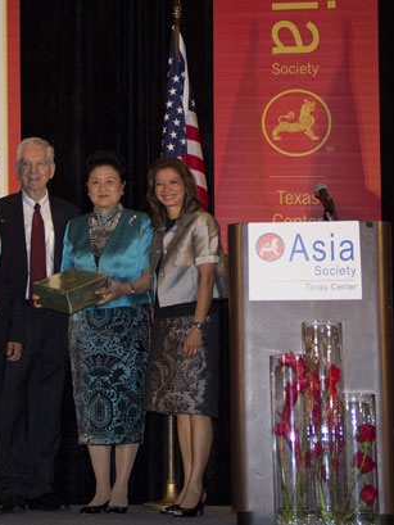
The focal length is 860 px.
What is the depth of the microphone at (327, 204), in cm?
363.9
